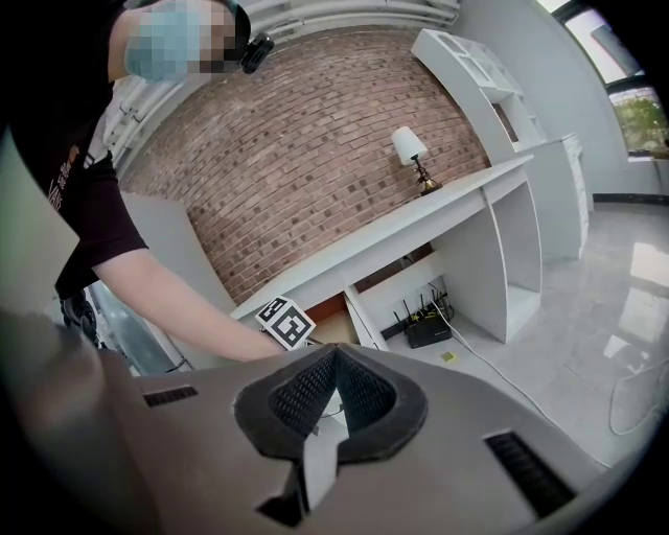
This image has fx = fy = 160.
Which has more distance from the camera: pixel (358, 401) or pixel (376, 205)?
pixel (376, 205)
Distance of pixel (244, 356) relative to pixel (358, 401)? In m, please. Digits only.
0.208
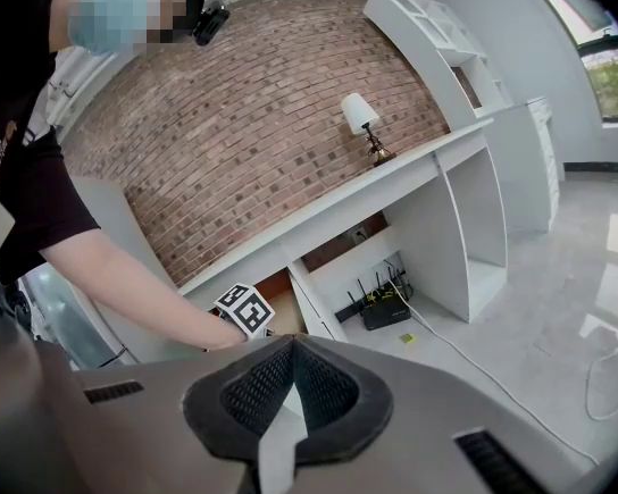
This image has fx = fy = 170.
Which has more distance from the camera: pixel (327, 215) or pixel (344, 184)?
pixel (344, 184)
Distance of pixel (251, 328) relative to pixel (365, 225)? In m, please. Digits only.
0.858
